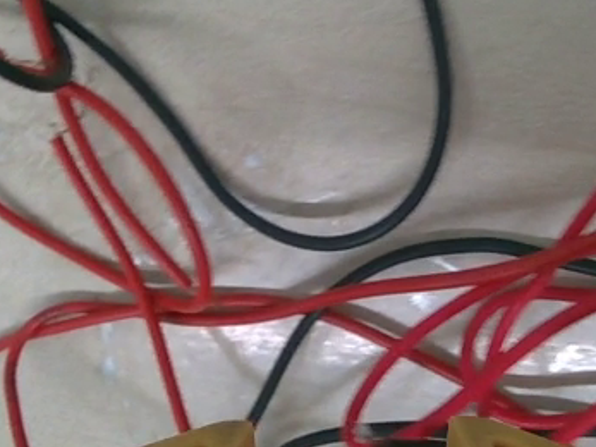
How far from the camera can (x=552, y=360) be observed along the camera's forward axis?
14.4 cm

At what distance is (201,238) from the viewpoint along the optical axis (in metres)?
0.16

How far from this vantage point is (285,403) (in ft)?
0.56

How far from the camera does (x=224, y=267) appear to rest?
16.4 cm

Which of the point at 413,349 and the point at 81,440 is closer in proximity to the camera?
the point at 413,349

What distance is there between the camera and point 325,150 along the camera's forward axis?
5.77 inches

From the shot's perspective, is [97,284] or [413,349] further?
[97,284]

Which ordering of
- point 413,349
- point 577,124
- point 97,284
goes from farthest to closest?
point 97,284, point 413,349, point 577,124

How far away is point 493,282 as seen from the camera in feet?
0.45

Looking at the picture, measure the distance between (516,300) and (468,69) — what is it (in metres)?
0.05

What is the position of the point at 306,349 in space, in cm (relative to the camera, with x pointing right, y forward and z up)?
(0.2, 16.4, -3.0)

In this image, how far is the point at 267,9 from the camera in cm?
14.1

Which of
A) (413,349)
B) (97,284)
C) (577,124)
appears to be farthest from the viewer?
(97,284)

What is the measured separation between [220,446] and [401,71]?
0.08 meters

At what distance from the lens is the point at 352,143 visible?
14.4 centimetres

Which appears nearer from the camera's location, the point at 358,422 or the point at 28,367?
the point at 358,422

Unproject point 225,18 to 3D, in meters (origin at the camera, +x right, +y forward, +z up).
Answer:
(-0.015, 0.145, 0.044)

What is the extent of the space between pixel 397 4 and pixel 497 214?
0.05m

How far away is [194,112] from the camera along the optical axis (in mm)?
154

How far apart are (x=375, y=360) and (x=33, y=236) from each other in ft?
0.30

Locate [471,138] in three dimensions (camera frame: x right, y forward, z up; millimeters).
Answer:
(35, 135, 17)

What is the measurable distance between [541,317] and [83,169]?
0.11 metres

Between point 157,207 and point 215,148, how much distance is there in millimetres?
22
